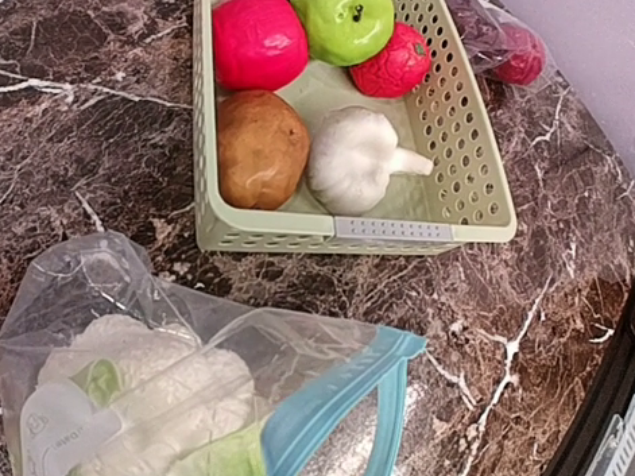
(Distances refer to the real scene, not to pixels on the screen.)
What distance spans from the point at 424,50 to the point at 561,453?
378mm

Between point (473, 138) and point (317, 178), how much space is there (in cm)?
12.8

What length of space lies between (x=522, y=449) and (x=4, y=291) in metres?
0.412

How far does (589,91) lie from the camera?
2.067ft

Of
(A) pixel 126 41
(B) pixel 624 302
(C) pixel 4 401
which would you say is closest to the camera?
(C) pixel 4 401

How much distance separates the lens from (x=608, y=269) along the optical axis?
0.479m

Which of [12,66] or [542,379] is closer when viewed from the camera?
[12,66]

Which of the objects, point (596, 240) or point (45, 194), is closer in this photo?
point (45, 194)

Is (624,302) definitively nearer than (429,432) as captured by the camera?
No

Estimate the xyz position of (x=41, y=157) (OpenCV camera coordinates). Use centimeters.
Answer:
(-18.1, -5.6, 26.4)

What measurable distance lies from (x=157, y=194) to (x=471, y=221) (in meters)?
0.224

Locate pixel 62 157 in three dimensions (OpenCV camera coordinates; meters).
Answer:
(-0.167, -0.055, 0.271)

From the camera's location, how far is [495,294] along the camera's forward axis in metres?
0.382

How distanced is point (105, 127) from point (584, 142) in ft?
1.866

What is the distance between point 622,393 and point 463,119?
361mm

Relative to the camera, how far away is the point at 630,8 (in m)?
0.513

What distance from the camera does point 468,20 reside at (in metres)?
0.402

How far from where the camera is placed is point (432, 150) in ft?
1.239

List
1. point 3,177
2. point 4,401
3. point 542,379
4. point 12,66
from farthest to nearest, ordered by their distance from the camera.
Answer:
point 542,379 → point 12,66 → point 3,177 → point 4,401

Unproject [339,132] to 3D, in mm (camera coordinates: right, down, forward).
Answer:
(15, -69, 301)

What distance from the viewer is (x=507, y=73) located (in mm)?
457

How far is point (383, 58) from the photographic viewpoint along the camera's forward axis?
0.345 meters

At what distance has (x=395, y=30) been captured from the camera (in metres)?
0.341
